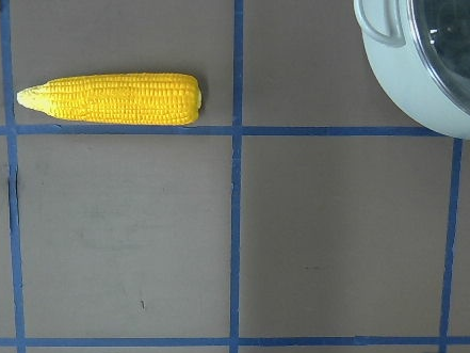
**Question:** Would taping a card over the right half of the image leave the corn mostly uncovered?
A. yes B. no
**Answer:** A

**Question:** If you covered the half of the photo that doesn't show the corn, which half would stay visible, left or right?
A. left B. right
**Answer:** A

